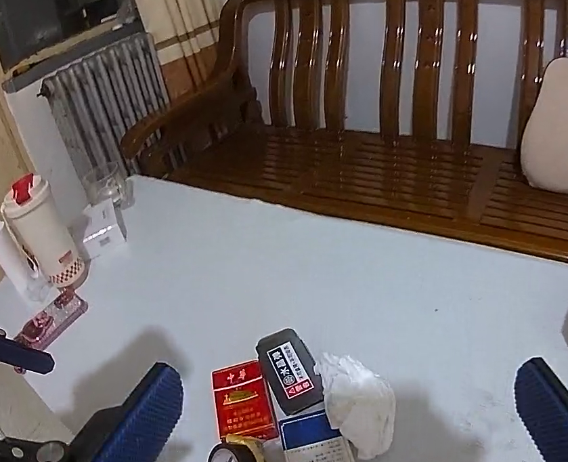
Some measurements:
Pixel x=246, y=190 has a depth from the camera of 1.285 m.
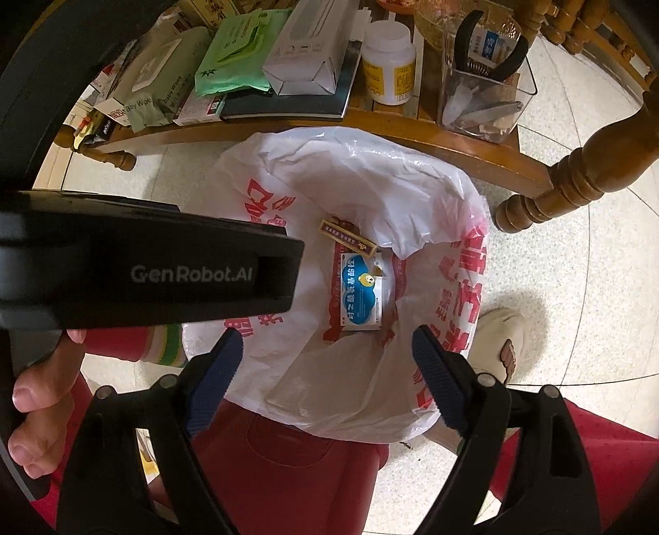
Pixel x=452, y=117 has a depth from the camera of 0.189 m.
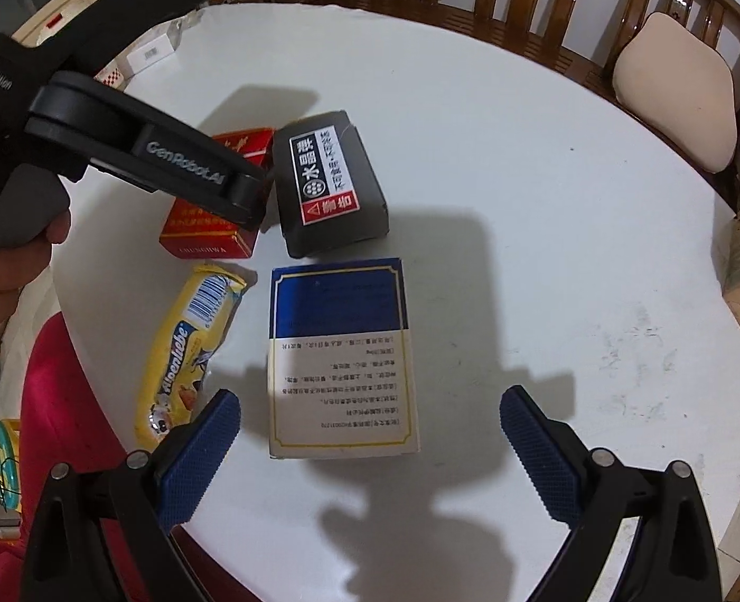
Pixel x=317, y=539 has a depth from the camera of 0.120 m.
